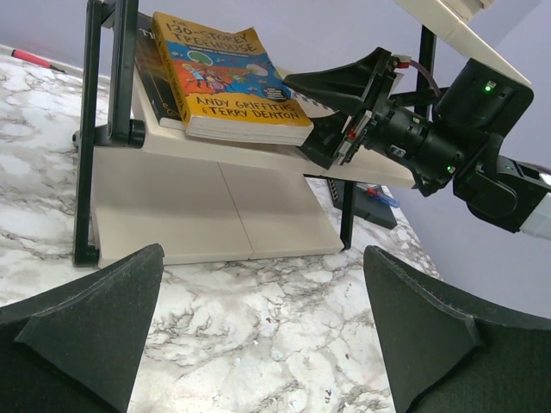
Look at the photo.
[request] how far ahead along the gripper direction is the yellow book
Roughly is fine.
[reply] I'd say 22 centimeters.
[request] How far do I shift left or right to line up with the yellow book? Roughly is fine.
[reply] From here, 4 centimeters to the left.
